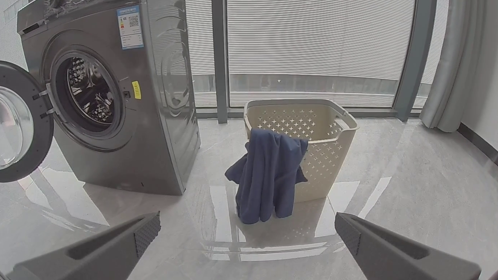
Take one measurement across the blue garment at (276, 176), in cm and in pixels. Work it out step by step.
True span ≈ 28.6 cm
Opposite edges: (225, 175), (306, 178)
Apparent span = √((306 - 225)² + (178 - 175)²) = 81 px
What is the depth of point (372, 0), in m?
1.020
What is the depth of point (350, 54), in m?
1.219
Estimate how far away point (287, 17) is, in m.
1.109
